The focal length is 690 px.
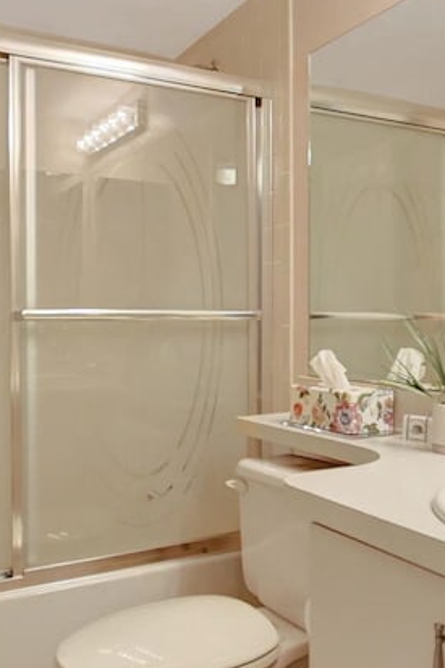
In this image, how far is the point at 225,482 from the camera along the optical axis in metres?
2.25

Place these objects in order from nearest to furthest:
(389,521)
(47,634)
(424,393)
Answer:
(389,521), (424,393), (47,634)

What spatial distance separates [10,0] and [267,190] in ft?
3.37

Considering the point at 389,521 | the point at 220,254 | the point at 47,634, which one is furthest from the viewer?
the point at 220,254

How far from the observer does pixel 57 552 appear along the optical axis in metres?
1.96

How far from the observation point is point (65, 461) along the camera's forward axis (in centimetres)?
202

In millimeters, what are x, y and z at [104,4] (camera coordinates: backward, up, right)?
(-2336, 1076, -390)

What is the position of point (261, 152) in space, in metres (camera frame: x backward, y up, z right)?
(-2.27, 0.58, 0.12)

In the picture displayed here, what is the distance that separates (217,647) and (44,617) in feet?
2.26

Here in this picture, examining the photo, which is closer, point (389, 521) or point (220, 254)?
point (389, 521)

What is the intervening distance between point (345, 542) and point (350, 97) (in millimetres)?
1335

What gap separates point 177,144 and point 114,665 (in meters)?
1.54

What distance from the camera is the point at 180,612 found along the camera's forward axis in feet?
5.08

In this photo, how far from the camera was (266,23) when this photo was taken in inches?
89.4

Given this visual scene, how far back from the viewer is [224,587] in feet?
7.08

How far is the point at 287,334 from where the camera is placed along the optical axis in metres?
2.18

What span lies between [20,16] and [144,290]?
1.07 m

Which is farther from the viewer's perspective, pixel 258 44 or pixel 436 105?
pixel 258 44

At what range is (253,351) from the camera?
2.29 meters

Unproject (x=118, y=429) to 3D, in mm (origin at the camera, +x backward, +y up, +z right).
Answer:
(-2101, -297, -318)

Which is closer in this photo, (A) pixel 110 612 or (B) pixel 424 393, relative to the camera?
(B) pixel 424 393

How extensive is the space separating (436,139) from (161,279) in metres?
0.91

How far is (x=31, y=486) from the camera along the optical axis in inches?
76.8
